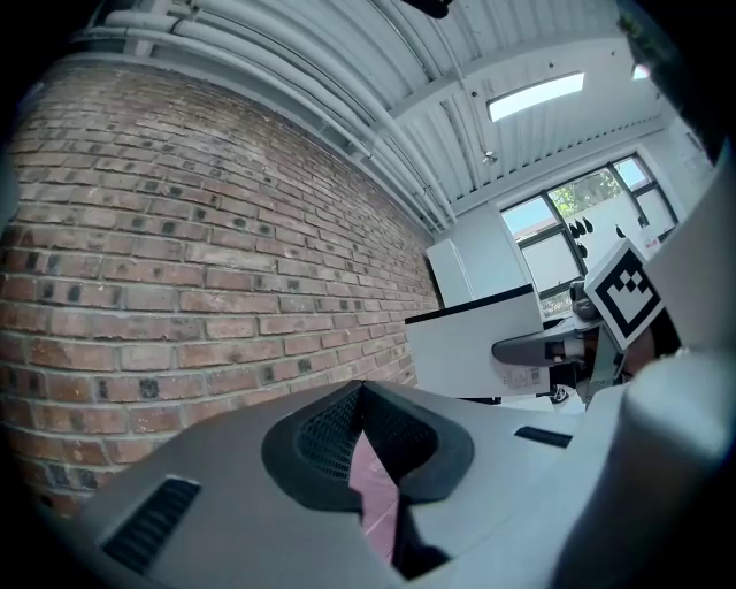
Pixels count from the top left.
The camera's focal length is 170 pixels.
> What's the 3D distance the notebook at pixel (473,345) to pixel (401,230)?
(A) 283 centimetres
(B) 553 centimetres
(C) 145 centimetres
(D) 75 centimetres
(C) 145 centimetres
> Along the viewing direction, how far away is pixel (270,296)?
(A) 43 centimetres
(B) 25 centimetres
(A) 43 centimetres
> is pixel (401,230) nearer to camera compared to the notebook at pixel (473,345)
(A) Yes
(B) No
(B) No
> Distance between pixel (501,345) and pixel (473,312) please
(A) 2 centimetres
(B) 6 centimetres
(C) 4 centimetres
(B) 6 centimetres
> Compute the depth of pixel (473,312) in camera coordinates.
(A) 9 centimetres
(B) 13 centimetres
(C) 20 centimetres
(C) 20 centimetres
